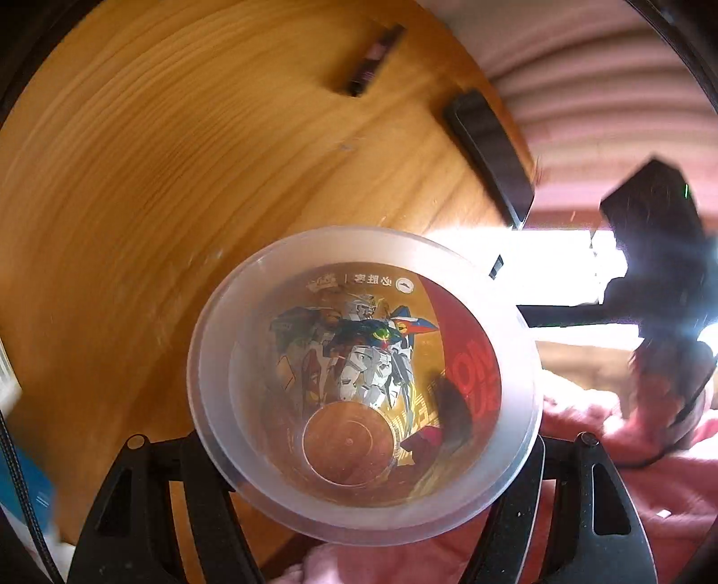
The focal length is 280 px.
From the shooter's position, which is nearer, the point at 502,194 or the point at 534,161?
the point at 502,194

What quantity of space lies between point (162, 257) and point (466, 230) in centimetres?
22.6

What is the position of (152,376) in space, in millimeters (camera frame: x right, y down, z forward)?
(-116, 42, 119)

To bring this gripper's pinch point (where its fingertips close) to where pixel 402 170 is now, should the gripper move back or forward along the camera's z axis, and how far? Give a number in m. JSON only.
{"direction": "forward", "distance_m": 0.051}

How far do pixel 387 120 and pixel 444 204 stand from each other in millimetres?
81

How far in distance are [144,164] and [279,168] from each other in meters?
0.081

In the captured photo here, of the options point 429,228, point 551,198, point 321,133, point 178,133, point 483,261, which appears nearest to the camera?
point 178,133

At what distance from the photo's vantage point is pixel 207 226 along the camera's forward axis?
4.98 inches

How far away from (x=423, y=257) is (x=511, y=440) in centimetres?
6.4

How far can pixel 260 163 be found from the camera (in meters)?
0.135

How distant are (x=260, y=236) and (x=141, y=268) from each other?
0.070 meters

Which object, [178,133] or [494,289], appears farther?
[178,133]

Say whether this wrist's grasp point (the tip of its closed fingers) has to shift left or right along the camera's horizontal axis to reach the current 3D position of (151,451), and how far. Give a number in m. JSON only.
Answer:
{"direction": "left", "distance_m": 0.064}

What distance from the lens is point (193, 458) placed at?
56 mm

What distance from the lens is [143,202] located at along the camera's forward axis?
0.106 metres

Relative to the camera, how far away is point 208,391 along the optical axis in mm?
69

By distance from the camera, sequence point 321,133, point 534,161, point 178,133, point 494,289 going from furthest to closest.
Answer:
point 534,161 > point 321,133 > point 178,133 > point 494,289

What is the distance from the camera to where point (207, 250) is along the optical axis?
12.9 centimetres

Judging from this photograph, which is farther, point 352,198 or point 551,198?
point 551,198

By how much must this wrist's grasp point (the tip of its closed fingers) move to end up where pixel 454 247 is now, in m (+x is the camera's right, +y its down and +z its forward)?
(0.080, -0.079, 0.087)

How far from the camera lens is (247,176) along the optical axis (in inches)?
5.22

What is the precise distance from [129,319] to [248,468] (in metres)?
0.112

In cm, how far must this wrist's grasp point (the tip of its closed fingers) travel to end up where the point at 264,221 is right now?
9.4

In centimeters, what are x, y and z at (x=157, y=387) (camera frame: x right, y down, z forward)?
(-11.4, 4.9, 12.1)

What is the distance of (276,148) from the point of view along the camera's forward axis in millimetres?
137

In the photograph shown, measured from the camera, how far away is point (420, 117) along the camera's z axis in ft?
0.600

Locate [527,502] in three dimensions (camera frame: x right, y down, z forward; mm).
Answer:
(40, 47, 42)
